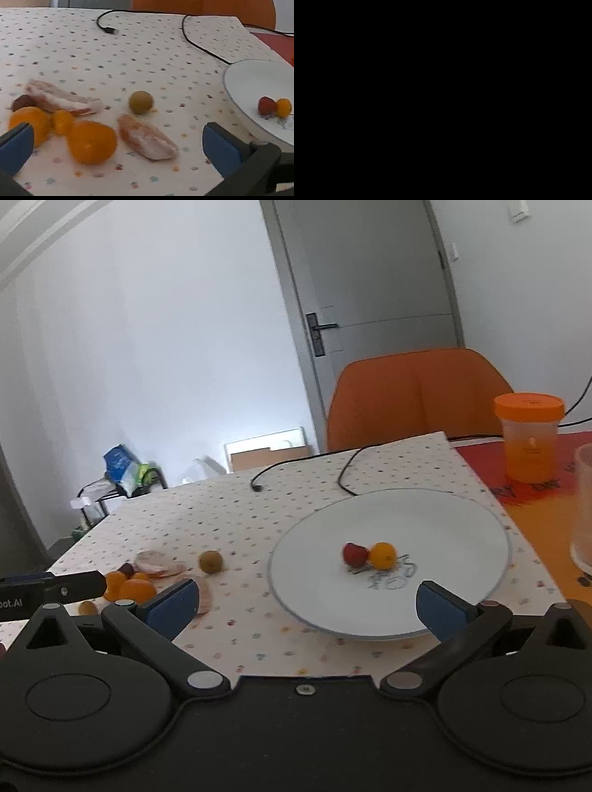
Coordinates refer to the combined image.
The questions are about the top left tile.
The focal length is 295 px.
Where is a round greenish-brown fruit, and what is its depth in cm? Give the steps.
Position in the image: (141, 102)
Endpoints: (128, 103), (154, 103)
Span in the image = 154 - 128 = 26 px
True span ≈ 2.8 cm
Distance from the camera = focal length * true span / span in the image = 295 * 2.8 / 26 = 31.8 cm
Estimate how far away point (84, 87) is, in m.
0.356
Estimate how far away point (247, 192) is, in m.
0.066
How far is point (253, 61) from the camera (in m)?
0.404
